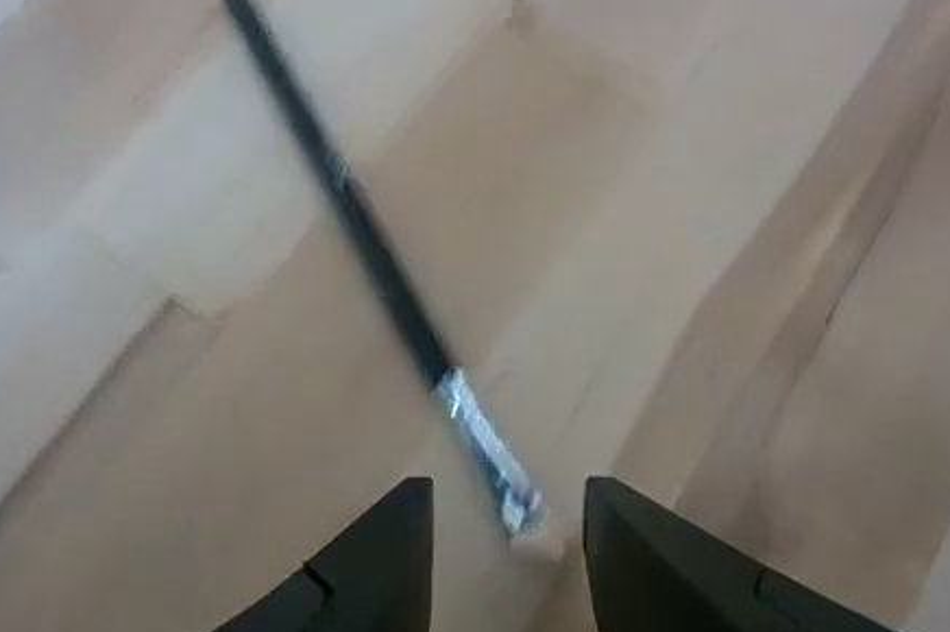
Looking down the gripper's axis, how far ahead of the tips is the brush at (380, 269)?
about 1.6 in
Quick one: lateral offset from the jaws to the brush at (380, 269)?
0.9 in left
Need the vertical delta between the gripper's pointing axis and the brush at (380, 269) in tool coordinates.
1.1 in up
